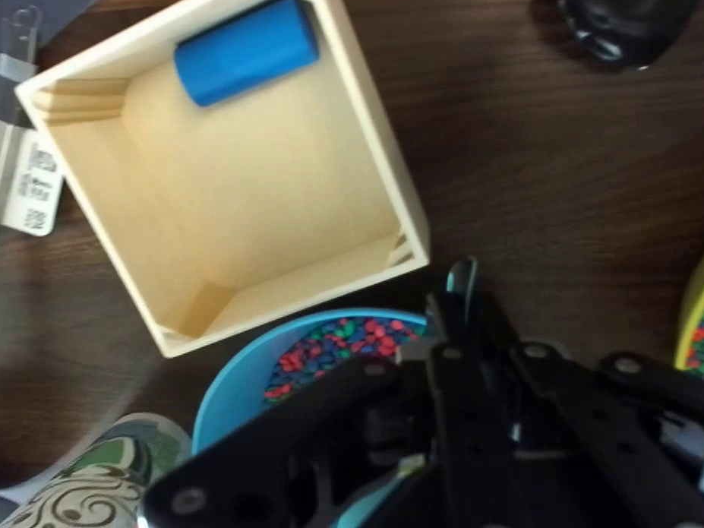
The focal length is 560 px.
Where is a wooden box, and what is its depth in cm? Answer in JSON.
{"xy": [244, 194], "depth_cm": 31.3}
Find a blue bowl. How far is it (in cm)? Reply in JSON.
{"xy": [231, 405], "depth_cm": 32.3}
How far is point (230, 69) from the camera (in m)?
0.272
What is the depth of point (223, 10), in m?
0.253
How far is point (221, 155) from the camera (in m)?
0.307
